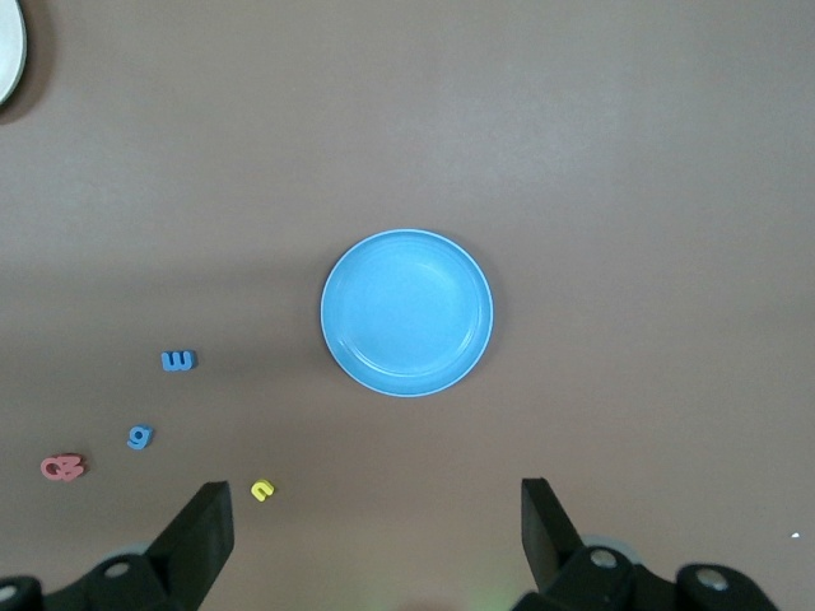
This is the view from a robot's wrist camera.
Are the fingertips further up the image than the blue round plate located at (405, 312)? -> no
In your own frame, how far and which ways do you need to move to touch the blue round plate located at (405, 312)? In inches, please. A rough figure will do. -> right by 0, up by 0 and forward by 17
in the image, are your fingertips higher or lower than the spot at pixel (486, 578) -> higher
